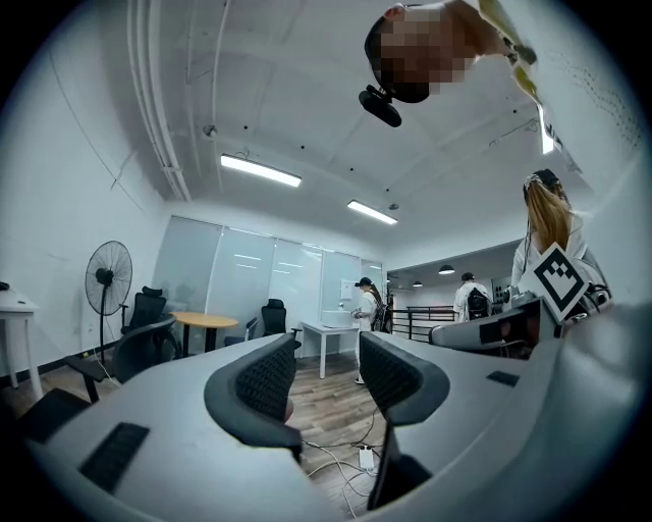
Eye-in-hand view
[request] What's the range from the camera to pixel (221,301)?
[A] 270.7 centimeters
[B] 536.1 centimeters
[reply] [A]
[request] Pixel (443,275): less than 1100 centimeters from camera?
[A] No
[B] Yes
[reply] [B]
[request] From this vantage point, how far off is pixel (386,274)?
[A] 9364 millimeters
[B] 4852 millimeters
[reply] [B]
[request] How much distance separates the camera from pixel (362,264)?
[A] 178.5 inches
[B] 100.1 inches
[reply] [A]
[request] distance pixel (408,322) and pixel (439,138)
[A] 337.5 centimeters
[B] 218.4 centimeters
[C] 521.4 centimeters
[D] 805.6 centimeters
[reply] [C]
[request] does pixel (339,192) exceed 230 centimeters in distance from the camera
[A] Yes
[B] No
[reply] [A]
